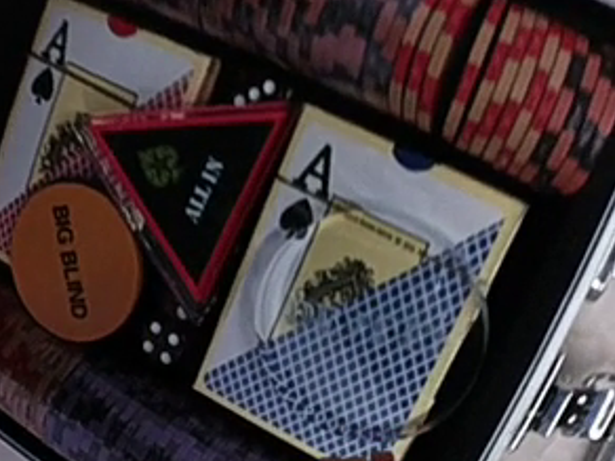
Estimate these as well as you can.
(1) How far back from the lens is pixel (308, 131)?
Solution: 7.8 in
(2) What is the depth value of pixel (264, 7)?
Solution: 7.1 in
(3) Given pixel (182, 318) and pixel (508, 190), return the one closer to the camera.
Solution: pixel (508, 190)
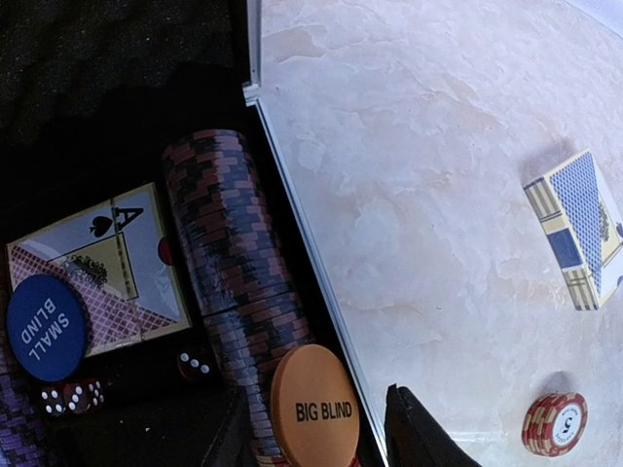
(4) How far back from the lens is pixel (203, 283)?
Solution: 4.7 in
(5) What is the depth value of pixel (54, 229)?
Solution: 5.1 in
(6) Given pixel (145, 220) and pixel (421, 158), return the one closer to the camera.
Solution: pixel (145, 220)
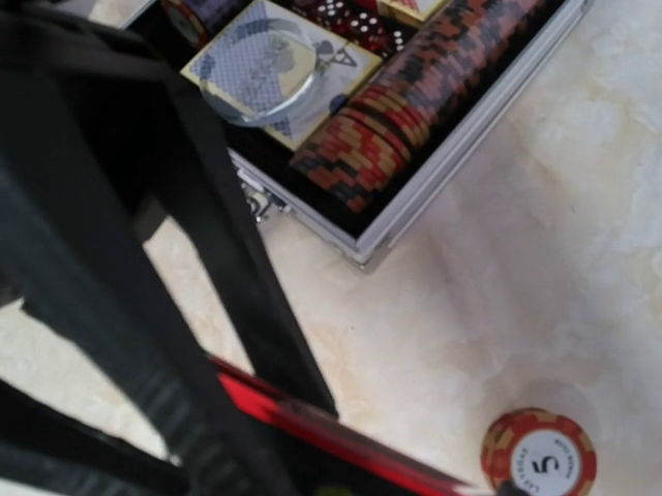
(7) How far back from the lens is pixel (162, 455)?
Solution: 9.0 in
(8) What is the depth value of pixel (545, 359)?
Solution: 8.3 in
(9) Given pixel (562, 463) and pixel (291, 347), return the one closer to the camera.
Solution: pixel (291, 347)
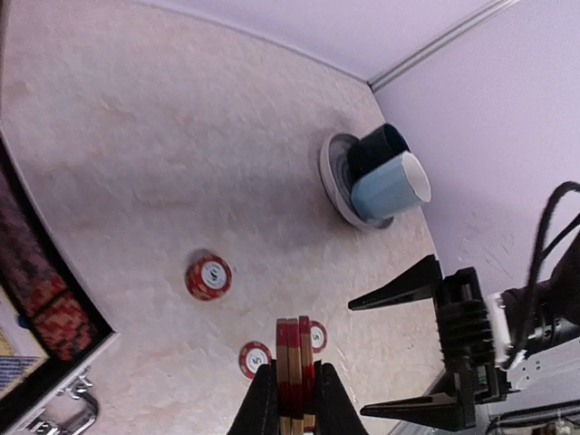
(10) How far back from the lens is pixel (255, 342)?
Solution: 12.5 in
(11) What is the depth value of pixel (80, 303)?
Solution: 7.7 in
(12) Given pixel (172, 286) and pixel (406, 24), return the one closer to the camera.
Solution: pixel (172, 286)
